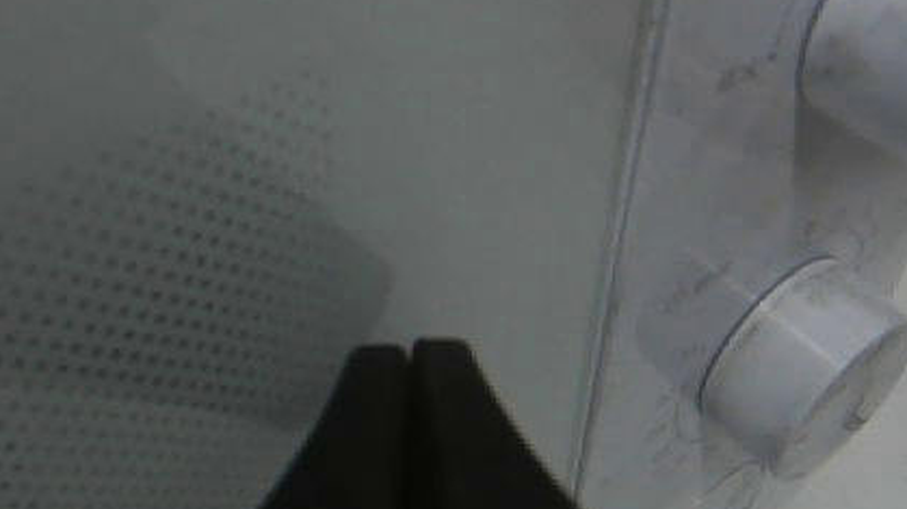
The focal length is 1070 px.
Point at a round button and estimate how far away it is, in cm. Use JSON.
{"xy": [808, 367], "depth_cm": 17.6}
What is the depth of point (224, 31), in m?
0.094
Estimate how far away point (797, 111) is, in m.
0.155
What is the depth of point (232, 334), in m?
0.113
